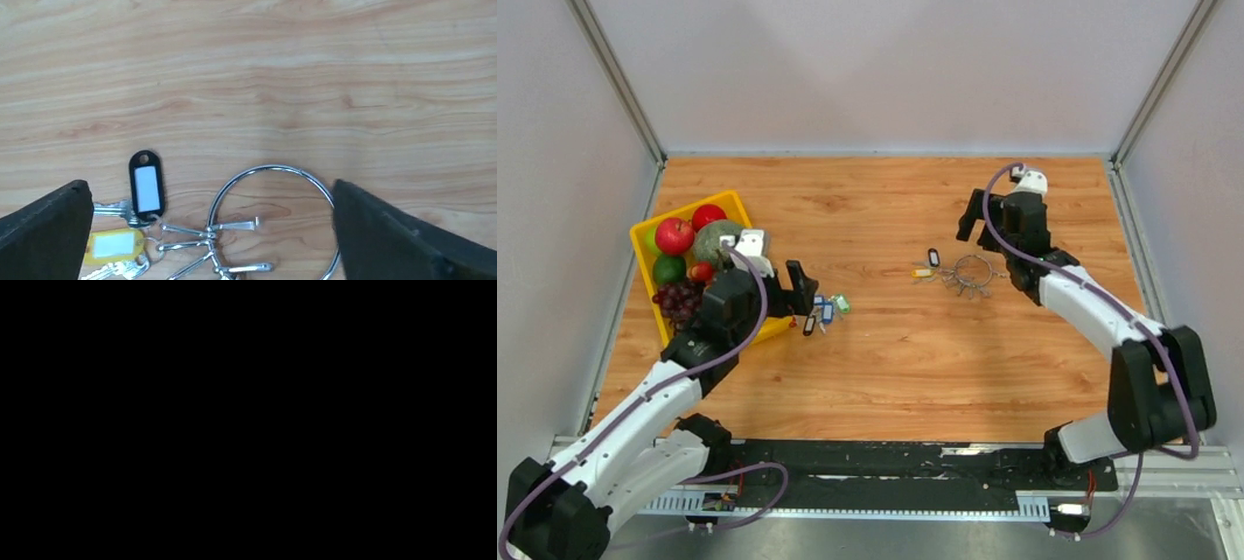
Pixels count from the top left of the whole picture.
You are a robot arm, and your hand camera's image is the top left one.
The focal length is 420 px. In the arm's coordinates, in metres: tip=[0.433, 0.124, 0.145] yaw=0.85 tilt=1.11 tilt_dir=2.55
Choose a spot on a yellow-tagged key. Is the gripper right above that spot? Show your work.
Yellow-tagged key: pixel (115, 245)
Where the gripper would land: (255, 208)
Error right in the image ≈ -0.096 m
Error up in the image ≈ -0.023 m
Image right, in the arm's axes = (cos(yaw), sin(yaw)) = (cos(0.85), sin(0.85)) = (0.660, 0.751)
Image up, in the arm's axes = (-sin(yaw), cos(yaw)) = (-0.751, 0.660)
Move = error right × image right + error up × image up = -0.096 × (0.660, 0.751) + (-0.023) × (-0.751, 0.660) = (-0.046, -0.087) m
New position = tip + move = (0.433, 0.124) + (-0.046, -0.087) = (0.387, 0.037) m
Distance to move = √((-0.046)² + (-0.087)²) = 0.098 m
Lined up (within 0.02 m)? 0.098 ≥ 0.02, so no
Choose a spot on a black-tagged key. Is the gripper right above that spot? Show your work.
Black-tagged key: pixel (146, 185)
Where the gripper would land: (255, 208)
Error right in the image ≈ -0.072 m
Error up in the image ≈ 0.017 m
Image right, in the arm's axes = (cos(yaw), sin(yaw)) = (cos(0.85), sin(0.85)) = (0.660, 0.751)
Image up, in the arm's axes = (-sin(yaw), cos(yaw)) = (-0.751, 0.660)
Move = error right × image right + error up × image up = -0.072 × (0.660, 0.751) + 0.017 × (-0.751, 0.660) = (-0.060, -0.043) m
New position = tip + move = (0.433, 0.124) + (-0.060, -0.043) = (0.373, 0.081) m
Distance to move = √((-0.060)² + (-0.043)²) = 0.074 m
Lined up (within 0.02 m)? 0.074 ≥ 0.02, so no
